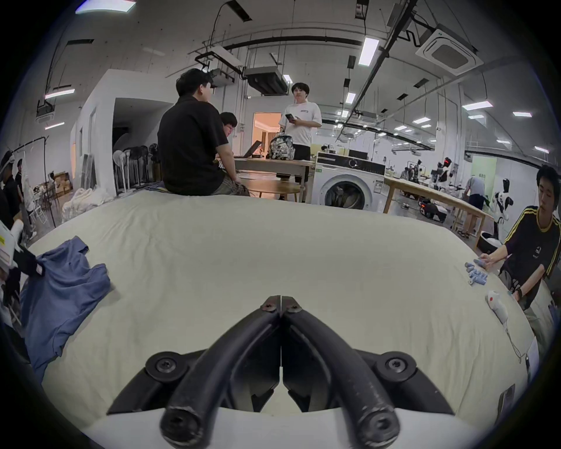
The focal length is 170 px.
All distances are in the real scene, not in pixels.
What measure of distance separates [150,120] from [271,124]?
4.575 m

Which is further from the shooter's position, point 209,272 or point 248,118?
point 248,118

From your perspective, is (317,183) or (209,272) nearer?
(209,272)

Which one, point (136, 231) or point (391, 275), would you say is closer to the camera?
point (391, 275)

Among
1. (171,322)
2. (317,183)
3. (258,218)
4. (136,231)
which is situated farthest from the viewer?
(317,183)

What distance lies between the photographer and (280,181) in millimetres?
1998

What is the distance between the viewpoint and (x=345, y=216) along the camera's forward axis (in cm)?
72.8

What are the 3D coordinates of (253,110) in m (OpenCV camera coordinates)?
(-1.082, -4.543, 5.539)

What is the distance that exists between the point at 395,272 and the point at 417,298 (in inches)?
4.01

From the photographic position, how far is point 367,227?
2.056ft

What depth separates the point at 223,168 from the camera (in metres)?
0.991

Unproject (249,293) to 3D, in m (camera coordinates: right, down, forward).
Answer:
(-0.059, 0.129, 0.291)

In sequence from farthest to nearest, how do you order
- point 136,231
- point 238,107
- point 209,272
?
point 238,107 > point 136,231 > point 209,272

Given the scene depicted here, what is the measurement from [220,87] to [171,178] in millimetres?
6401

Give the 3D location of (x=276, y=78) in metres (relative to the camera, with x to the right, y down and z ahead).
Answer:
(-0.115, -4.641, 3.944)

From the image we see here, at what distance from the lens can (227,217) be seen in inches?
24.06

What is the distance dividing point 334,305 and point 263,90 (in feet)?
21.602

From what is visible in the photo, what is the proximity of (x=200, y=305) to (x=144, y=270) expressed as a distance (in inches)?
6.96

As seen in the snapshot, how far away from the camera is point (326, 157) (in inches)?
48.61

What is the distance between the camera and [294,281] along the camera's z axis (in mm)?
330

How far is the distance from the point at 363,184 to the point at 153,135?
6.000 meters

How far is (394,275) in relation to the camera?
0.349m

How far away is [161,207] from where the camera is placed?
2.019 feet
